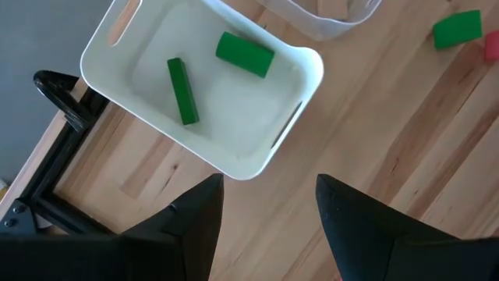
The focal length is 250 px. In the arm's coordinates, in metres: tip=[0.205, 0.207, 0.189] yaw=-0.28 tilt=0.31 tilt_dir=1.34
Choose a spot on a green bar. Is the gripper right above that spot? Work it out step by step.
Green bar: at (179, 76)
Spot straight below the gripper: (264, 157)
Error right in the image ≈ -0.093 m
Error up in the image ≈ 0.087 m
Image right, in the arm's axes = (cos(yaw), sin(yaw)) = (cos(-0.28), sin(-0.28)) = (0.961, -0.276)
Image up, in the arm's axes = (-sin(yaw), cos(yaw)) = (0.276, 0.961)
Move = error right × image right + error up × image up = -0.093 × (0.961, -0.276) + 0.087 × (0.276, 0.961) = (-0.065, 0.109) m
New position = tip + move = (0.205, 0.207) + (-0.065, 0.109) = (0.140, 0.316) m
Length of the move = √((-0.065)² + 0.109²) = 0.127 m
Lined up (within 0.02 m)? 0.127 ≥ 0.02, so no
